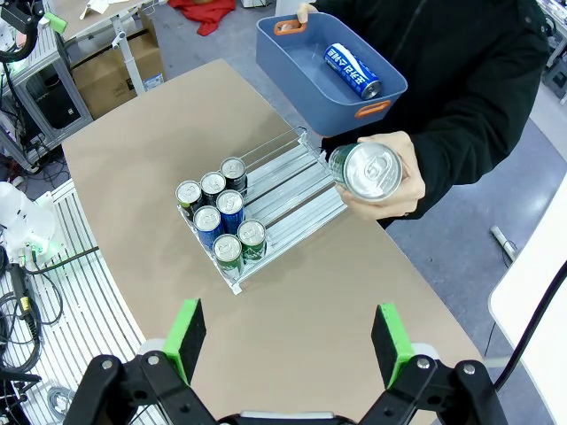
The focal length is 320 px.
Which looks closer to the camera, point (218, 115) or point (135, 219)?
point (135, 219)

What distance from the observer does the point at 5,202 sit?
1.942 ft

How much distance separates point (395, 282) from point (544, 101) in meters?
3.01

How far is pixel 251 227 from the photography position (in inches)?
22.85

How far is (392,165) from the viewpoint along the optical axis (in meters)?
0.33

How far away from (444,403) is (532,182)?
2784 mm

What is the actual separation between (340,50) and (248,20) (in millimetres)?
2327

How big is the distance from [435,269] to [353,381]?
4.319 feet

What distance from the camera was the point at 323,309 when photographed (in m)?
0.67

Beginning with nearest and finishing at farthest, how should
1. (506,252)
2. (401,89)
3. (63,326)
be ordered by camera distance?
1. (401,89)
2. (63,326)
3. (506,252)

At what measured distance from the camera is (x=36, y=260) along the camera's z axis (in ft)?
2.51

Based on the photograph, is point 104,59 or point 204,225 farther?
point 104,59

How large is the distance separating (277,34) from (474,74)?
410 mm

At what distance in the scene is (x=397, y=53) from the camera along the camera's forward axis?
0.59m

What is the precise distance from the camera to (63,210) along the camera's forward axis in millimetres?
855

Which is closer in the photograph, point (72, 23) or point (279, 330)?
point (279, 330)

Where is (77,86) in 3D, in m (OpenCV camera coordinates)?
(-1.241, -0.816, 1.531)

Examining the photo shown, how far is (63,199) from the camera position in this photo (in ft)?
2.84

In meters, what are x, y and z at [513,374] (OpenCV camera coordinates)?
(1.415, 0.943, 1.416)

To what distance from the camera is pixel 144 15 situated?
1.73 meters

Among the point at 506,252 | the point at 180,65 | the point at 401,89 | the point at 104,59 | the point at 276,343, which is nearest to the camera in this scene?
the point at 401,89

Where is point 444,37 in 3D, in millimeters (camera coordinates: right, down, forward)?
(323, -365, 503)

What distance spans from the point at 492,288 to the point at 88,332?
6.787 ft
